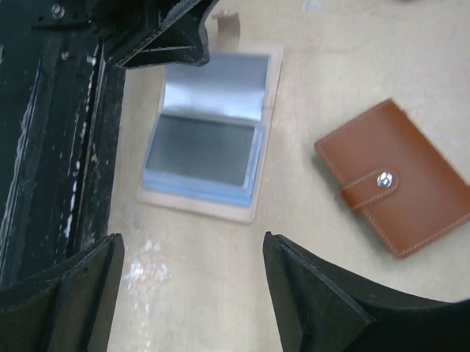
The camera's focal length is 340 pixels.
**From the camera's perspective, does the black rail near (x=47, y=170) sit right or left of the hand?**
left

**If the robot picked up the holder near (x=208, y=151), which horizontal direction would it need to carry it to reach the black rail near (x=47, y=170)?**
left

